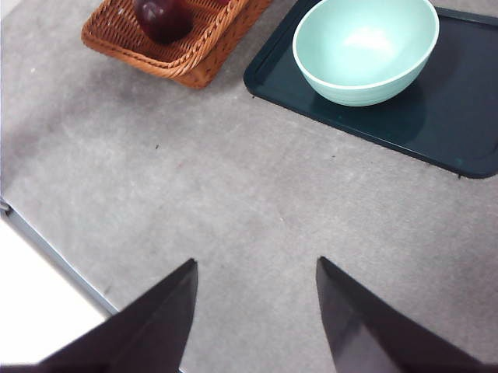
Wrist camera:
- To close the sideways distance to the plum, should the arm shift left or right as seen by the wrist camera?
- left
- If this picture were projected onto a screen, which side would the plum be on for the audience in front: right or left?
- left
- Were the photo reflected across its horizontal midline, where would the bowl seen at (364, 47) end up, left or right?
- right
